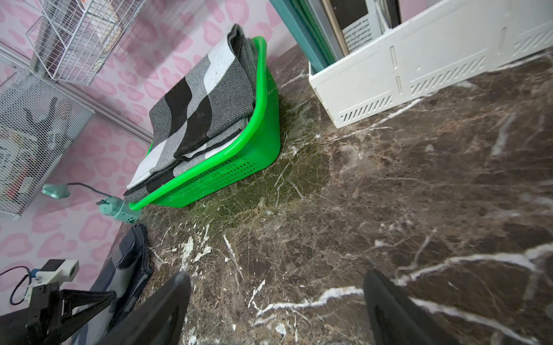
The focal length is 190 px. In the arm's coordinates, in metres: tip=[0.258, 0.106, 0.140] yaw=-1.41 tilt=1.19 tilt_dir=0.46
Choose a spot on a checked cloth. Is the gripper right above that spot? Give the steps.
Checked cloth: pixel (203, 98)
Where the gripper would land: (359, 303)
Offset right in the image ≈ -0.155 m
Offset up in the image ≈ 0.276 m
Image right, in the arm's axes = (cos(yaw), sin(yaw)) = (cos(-1.41), sin(-1.41)) = (0.160, -0.987)
Image up, in the arm's axes = (-sin(yaw), cos(yaw)) = (0.987, 0.160)
Move = offset right × image right + offset up × image up = -0.155 × (0.160, -0.987) + 0.276 × (0.987, 0.160) = (0.248, 0.197) m
New position = tip + move = (0.258, 0.106) + (0.248, 0.197) = (0.506, 0.303) m
Length of the move = √(0.248² + 0.197²) = 0.317 m
Lined up (within 0.02 m)? 0.317 ≥ 0.02, so no
